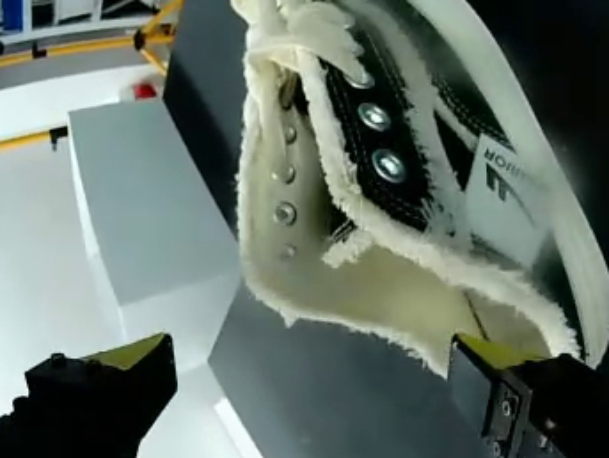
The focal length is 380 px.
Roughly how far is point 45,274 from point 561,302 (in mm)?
1802

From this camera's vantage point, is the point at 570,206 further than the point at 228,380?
No

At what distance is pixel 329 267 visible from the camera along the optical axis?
0.15 metres

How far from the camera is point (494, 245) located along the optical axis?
10.1 cm

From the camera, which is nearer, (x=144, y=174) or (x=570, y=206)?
(x=570, y=206)

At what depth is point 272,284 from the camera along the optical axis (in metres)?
0.14

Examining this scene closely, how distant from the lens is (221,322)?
49.8cm

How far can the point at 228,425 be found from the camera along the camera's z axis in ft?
4.41

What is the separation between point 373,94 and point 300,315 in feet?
0.28

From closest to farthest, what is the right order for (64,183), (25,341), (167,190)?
(167,190), (25,341), (64,183)

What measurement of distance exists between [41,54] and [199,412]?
1.83 metres

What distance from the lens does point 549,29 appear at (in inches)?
4.47

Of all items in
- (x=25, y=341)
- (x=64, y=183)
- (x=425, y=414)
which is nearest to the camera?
(x=425, y=414)

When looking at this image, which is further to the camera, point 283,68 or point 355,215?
point 283,68

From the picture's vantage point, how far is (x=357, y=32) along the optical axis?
0.12 m

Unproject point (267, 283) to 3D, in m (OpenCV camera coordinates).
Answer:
(-0.015, 0.021, 0.145)

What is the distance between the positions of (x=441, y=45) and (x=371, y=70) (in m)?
0.03

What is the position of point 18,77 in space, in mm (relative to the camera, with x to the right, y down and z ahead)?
(-1570, -798, 1478)

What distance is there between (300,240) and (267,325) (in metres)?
0.26

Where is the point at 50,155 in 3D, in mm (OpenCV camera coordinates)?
(-1385, -381, 1675)

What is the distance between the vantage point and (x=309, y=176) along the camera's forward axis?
0.528 feet

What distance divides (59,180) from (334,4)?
198.6 centimetres

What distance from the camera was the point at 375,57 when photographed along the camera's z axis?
119 millimetres
